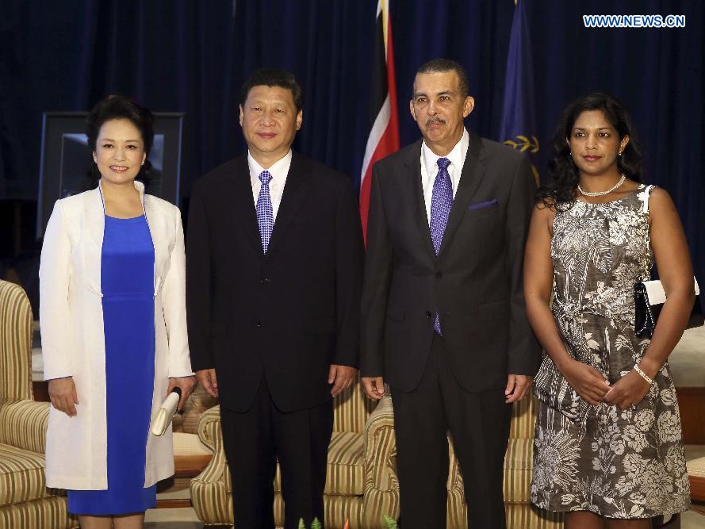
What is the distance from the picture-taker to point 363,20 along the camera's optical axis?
7.25 m

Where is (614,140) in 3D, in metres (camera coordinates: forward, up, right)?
(2.76, 0.37, 0.78)

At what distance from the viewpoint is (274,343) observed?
284 cm

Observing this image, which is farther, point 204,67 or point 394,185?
point 204,67

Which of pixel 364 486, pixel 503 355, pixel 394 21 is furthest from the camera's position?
pixel 394 21

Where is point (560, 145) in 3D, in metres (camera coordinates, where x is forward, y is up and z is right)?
(2.86, 0.37, 0.64)

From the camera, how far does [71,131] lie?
5.77m

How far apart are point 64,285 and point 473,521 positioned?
4.65 ft

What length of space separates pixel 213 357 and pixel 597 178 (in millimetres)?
1298

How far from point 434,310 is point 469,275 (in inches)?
5.6

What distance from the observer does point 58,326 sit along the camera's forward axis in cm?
279

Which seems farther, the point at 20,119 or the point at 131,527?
the point at 20,119

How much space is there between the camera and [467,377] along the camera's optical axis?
8.91 feet

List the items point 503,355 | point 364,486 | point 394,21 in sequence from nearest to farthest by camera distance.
point 503,355 < point 364,486 < point 394,21

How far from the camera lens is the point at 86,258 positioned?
2.80m

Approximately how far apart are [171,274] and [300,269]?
42 centimetres

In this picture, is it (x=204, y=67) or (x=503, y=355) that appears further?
(x=204, y=67)

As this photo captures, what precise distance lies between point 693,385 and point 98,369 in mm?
3452

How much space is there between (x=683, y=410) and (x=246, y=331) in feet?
10.3

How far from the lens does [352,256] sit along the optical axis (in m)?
2.88

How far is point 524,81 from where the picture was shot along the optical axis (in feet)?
22.3

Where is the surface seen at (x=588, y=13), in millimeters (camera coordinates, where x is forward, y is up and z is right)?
(7397, 2003, 1877)

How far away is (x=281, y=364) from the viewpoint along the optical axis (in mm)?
2834
